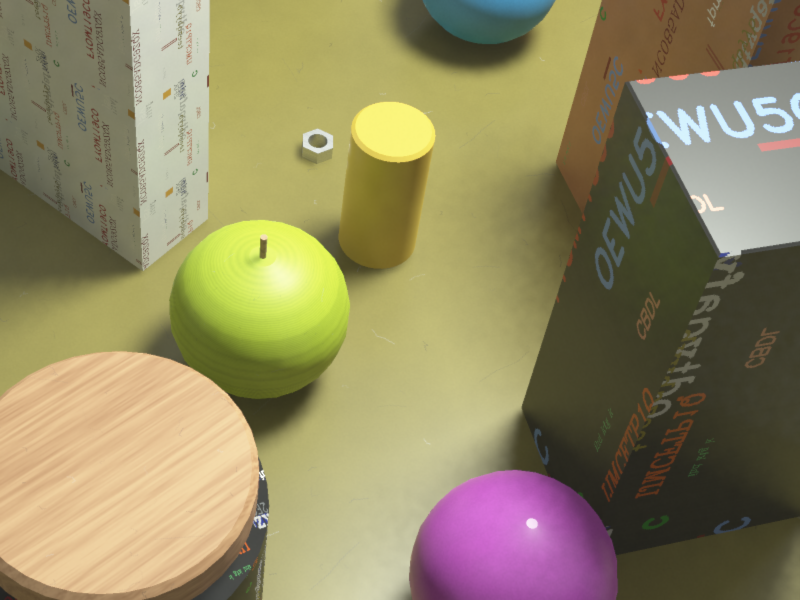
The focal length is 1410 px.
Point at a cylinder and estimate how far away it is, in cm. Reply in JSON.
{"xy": [385, 184], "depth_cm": 52.8}
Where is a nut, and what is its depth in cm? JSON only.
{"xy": [317, 140], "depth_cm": 60.6}
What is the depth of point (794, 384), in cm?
43.3
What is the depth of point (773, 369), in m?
0.421
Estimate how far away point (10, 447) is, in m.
0.373
